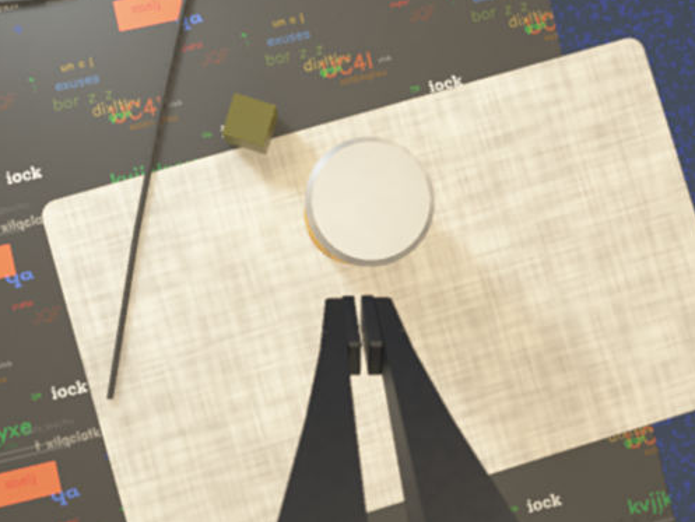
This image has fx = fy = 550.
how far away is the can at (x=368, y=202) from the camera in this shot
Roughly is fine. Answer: about 306 millimetres
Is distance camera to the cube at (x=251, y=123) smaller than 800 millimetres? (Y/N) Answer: Y
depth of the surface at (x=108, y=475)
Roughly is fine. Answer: about 403 millimetres
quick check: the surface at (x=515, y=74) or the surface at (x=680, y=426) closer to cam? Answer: the surface at (x=515, y=74)
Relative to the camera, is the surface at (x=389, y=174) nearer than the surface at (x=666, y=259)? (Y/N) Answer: Y
